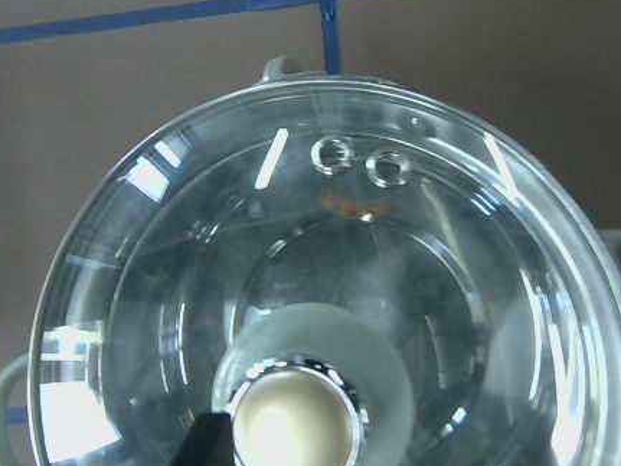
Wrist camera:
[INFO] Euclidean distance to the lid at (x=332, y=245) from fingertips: 174 millimeters
